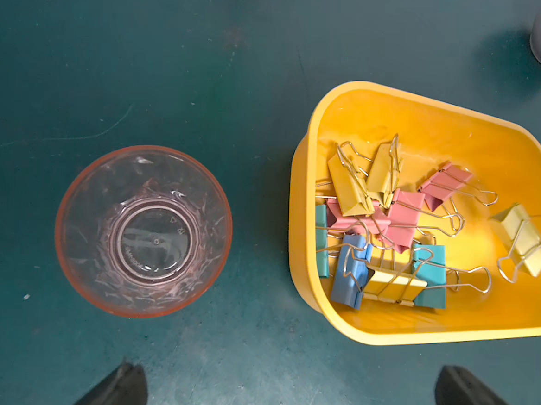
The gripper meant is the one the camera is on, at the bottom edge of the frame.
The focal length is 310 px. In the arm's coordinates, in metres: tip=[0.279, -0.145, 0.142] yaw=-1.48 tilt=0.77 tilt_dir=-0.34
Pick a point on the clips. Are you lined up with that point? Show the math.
Clips: pixel (381, 228)
Spot straight below the gripper: (220, 326)
Gap right in the image ≈ 0.126 m
Gap up in the image ≈ 0.068 m
Image right, in the arm's axes = (cos(yaw), sin(yaw)) = (cos(-1.48), sin(-1.48)) = (0.091, -0.996)
Image up, in the arm's axes = (-sin(yaw), cos(yaw)) = (0.996, 0.091)
Move = gap right · image right + gap up · image up = 0.126 · (0.091, -0.996) + 0.068 · (0.996, 0.091) = (0.079, -0.119) m
Goal = tip + move = (0.279, -0.145) + (0.079, -0.119) = (0.358, -0.264) m
Length of the move = √(0.079² + (-0.119)²) = 0.143 m
Lined up (within 0.02 m)? 0.143 ≥ 0.02, so no
